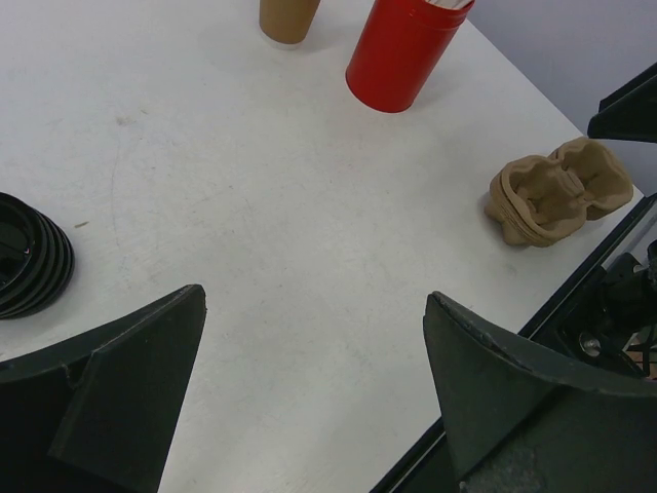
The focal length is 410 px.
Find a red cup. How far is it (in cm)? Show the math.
Position in the image: (403, 52)
Edges: (367, 19), (436, 63)
Size in the image = sqrt((436 - 367)**2 + (63 - 19)**2) = 82 px
True size ~ 9.8 cm
Depth = focal length * true size / size in the image = 410 * 9.8 / 82 = 49.0 cm
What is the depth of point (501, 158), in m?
0.576
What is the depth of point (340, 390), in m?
0.373
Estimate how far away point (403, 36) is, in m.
0.451
